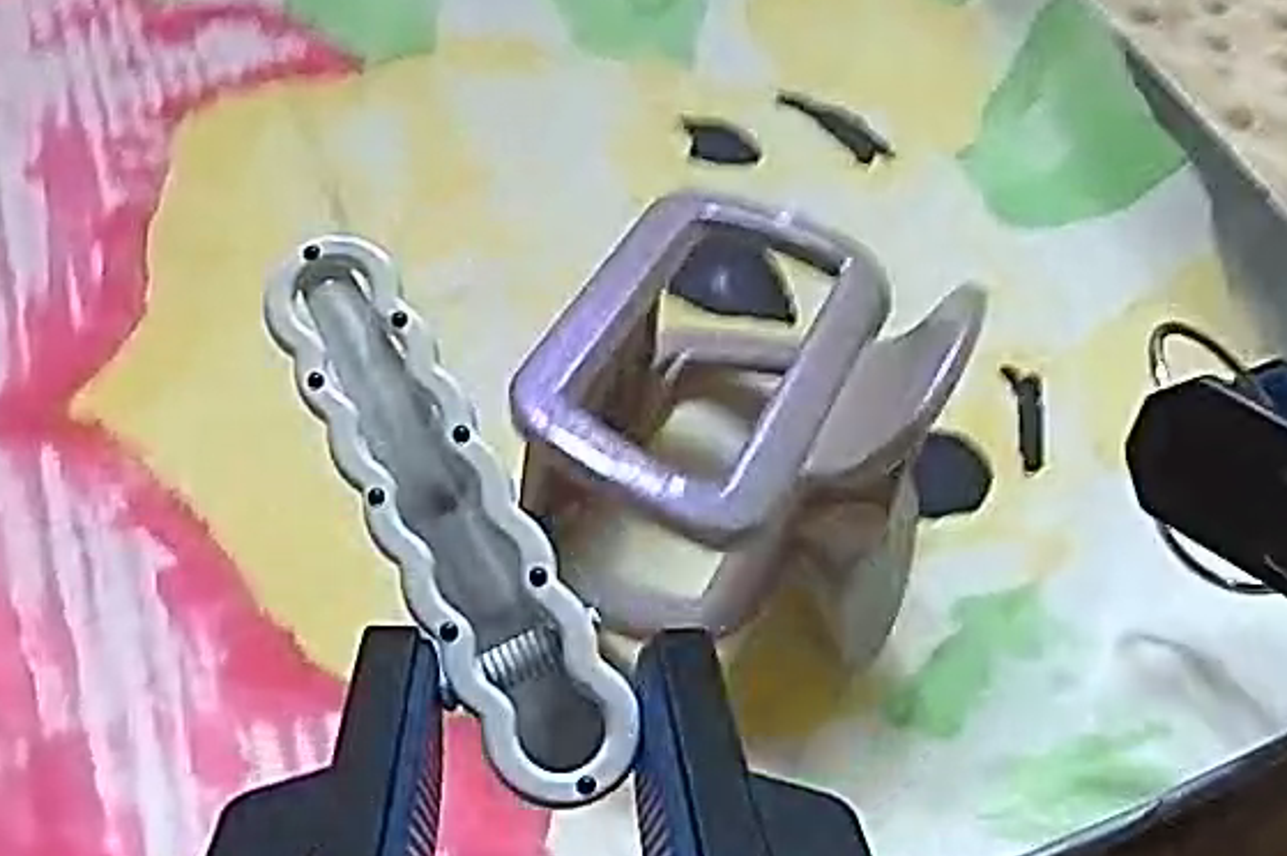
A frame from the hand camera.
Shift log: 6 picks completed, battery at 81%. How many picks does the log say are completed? 6 picks
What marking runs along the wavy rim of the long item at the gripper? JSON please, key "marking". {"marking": "small black dots"}
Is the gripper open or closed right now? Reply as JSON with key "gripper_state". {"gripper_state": "open"}
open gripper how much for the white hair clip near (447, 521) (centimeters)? 1.3 cm
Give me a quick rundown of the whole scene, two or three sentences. A dark two-jaw gripper is at the bottom of the frame with a long, wavy-edged white and grey clip between its jaws. Next to the clip is a shiny purple item with a rectangular frame and curved prongs, and a black object with wire loops sits at the right edge. Everything is over a surface printed in pink, yellow, green and white.
